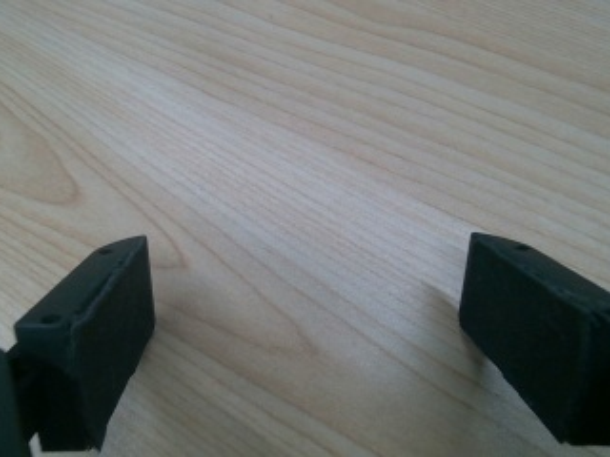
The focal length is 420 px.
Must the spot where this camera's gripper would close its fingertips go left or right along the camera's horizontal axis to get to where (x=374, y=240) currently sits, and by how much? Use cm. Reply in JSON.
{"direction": "right", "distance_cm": 1.9}

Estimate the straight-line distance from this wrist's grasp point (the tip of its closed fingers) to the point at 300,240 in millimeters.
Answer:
4

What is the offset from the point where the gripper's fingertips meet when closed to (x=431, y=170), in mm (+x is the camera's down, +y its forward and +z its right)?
(-24, 18, 39)

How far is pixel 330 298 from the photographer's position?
10.8cm

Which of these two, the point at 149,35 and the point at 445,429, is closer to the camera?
the point at 445,429

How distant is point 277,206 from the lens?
12.0cm

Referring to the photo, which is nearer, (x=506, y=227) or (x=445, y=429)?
(x=445, y=429)

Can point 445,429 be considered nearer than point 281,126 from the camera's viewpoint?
Yes

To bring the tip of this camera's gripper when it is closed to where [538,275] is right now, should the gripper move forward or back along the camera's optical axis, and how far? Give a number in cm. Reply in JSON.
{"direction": "back", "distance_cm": 4.1}

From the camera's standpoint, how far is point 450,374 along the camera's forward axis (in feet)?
0.332

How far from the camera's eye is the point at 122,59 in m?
0.146

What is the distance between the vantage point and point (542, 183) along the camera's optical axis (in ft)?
0.428

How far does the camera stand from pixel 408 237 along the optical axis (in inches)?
4.66

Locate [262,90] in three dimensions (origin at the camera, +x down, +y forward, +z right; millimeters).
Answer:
(-48, 142, -15)

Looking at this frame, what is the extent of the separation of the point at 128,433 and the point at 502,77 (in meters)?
0.161

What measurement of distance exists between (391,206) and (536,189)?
4.5 centimetres

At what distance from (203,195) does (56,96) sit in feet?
0.223

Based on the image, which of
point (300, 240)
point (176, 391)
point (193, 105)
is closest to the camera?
point (176, 391)

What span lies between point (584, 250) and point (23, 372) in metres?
0.134

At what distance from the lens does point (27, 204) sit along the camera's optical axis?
0.115 meters

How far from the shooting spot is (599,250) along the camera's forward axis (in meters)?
0.121

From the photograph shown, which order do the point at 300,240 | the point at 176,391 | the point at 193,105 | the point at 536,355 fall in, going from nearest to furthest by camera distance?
the point at 536,355, the point at 176,391, the point at 300,240, the point at 193,105

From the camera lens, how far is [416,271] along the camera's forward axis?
4.47 inches

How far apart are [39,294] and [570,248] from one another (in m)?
0.144

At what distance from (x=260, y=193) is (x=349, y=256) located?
0.105 ft

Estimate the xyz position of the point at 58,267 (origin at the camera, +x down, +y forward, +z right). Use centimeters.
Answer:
(1.1, 10.6, -6.7)

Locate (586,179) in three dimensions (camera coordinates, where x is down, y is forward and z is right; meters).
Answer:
(-0.015, 0.132, 0.085)
